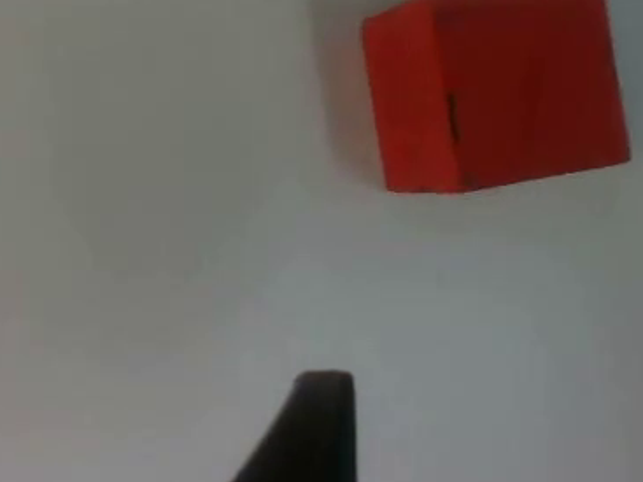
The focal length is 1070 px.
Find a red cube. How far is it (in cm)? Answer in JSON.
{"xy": [491, 77], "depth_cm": 25.4}
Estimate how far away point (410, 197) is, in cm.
30.0
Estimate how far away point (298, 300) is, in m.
0.287
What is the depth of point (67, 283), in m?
0.266
